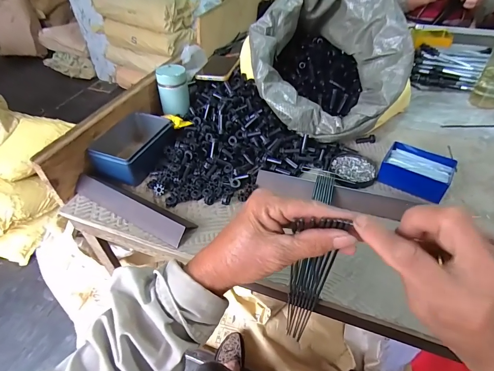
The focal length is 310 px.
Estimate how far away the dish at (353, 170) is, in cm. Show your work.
Edges: (330, 170), (377, 170)
Real size parallel to the image plane ≈ 8.8 cm
Size in the image = 377 − 330 = 47 px
Distance from the camera = focal length × real size ÷ size in the image = 310 × 8.8 ÷ 47 = 58.0 cm
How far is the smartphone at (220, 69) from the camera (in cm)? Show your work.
Edges: (195, 78), (238, 55)
Real size parallel to the image plane ≈ 11.4 cm
Size in the image = √((238 − 195)² + (78 − 55)²) = 49 px
Distance from the camera = focal length × real size ÷ size in the image = 310 × 11.4 ÷ 49 = 72.1 cm
